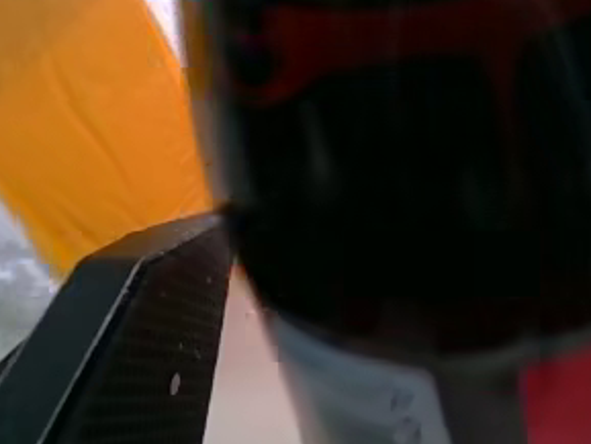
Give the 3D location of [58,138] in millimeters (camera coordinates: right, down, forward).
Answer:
(-43, -16, 156)

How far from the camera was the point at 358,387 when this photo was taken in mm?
70

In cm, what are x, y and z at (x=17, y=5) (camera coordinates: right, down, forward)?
(-4.7, -3.7, 14.4)

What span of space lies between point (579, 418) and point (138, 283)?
3.9 centimetres

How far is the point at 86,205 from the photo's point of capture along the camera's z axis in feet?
0.54

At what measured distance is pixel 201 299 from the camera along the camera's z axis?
0.08 metres

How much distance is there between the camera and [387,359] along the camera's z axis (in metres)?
0.07

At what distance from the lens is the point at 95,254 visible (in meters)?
0.08

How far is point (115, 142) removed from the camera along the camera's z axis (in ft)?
0.55

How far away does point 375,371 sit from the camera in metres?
0.07

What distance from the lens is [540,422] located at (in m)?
0.06

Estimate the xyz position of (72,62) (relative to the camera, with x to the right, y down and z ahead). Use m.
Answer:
(-0.040, -0.030, 0.155)

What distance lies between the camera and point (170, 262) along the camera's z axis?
7.8 cm
